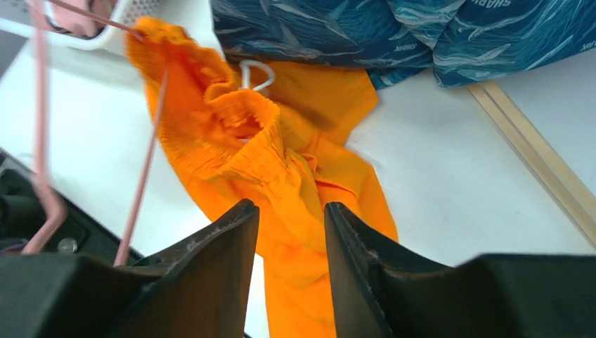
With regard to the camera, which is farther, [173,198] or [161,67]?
[173,198]

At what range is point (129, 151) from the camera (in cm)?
49.0

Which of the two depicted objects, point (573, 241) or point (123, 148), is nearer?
point (573, 241)

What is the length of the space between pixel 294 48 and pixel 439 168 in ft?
0.825

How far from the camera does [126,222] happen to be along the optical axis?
472 millimetres

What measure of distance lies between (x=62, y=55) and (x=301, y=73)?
0.445m

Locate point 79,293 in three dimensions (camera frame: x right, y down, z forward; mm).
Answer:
(-23, 14, 32)

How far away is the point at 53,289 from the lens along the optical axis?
0.031m

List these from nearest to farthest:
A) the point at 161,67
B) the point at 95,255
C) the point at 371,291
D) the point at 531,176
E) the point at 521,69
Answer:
the point at 371,291
the point at 521,69
the point at 161,67
the point at 531,176
the point at 95,255

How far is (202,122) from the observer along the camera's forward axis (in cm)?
39.2

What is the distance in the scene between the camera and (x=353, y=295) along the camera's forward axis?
0.266 ft

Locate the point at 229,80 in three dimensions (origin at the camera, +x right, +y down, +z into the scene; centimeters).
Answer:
(-7.9, -10.4, 36.4)

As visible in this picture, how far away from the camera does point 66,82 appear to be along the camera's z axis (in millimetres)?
530

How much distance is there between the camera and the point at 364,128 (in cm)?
43.6

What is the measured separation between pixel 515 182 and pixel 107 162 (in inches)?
23.87

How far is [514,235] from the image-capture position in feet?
1.267

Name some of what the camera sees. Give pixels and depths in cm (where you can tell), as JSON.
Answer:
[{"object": "pink hanger", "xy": [143, 169]}, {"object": "orange shorts", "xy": [281, 162], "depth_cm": 30.6}]

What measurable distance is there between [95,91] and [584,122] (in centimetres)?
73.9
